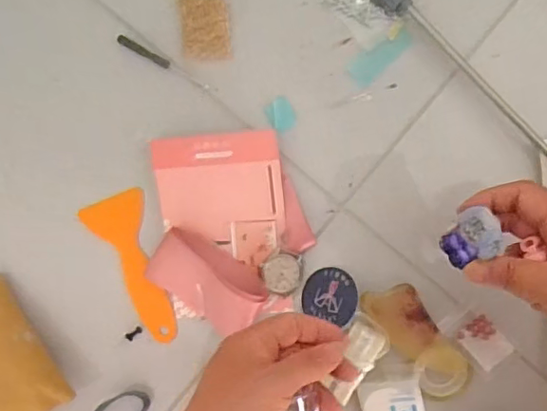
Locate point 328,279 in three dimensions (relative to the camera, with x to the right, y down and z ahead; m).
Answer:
(0.042, 0.057, 0.429)

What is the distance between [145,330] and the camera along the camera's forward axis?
1.514ft

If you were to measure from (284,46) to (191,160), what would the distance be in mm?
110

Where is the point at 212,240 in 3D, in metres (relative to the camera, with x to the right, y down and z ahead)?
(-0.047, 0.028, 0.441)

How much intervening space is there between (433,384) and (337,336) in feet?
0.37

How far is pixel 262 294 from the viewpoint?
42.0 centimetres

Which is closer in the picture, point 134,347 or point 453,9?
point 453,9

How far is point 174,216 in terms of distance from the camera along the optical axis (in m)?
0.44

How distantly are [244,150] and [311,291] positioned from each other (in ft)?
0.40

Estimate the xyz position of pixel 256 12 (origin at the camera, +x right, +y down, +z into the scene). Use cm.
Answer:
(-1.2, -14.1, 42.9)

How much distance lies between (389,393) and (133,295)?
21.7cm

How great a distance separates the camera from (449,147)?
41.9 cm

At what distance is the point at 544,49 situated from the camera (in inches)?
16.21

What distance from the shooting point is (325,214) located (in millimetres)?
434

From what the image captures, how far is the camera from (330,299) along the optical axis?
0.42 metres

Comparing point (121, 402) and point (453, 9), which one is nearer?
point (453, 9)

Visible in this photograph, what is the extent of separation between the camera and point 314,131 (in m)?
0.43

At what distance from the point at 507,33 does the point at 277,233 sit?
8.84 inches

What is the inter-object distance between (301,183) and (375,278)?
9.4cm

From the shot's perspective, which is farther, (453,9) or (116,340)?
(116,340)

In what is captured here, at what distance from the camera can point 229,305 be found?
43.1 cm
